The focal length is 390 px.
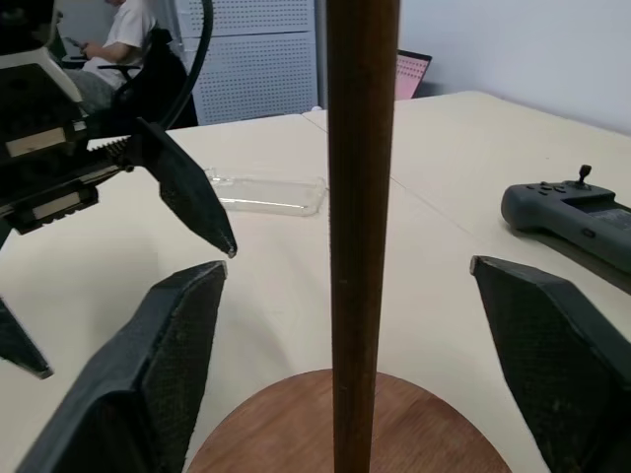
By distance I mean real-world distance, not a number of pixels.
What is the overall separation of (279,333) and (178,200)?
11.2cm

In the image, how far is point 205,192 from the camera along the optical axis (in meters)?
0.163

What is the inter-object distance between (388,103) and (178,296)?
5.1 cm

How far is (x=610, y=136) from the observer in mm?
572

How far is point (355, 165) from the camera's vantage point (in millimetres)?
63

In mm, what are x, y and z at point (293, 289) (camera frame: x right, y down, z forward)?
(-12, 38, 283)

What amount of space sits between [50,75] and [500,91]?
0.817 m

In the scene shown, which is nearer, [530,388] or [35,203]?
[530,388]

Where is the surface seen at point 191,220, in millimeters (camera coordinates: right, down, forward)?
(-53, -7, 174)

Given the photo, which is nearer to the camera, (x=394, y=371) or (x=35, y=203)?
(x=35, y=203)

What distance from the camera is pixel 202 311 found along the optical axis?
0.276ft

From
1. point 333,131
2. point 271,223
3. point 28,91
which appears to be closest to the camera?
point 333,131

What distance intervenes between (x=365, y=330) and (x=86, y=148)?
15.6 cm

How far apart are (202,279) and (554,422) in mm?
73

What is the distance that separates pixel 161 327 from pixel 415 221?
0.328 m

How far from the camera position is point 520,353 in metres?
0.080

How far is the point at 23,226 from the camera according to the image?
16.9cm

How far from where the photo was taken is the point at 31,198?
0.163 meters

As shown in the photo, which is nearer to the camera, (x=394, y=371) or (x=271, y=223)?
(x=394, y=371)

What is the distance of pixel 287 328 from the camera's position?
0.817 ft

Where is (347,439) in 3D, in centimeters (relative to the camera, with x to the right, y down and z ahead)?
(0.9, 4.9, 9.3)

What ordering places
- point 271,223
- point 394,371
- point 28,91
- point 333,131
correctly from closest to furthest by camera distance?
1. point 333,131
2. point 28,91
3. point 394,371
4. point 271,223

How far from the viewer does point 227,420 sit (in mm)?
185
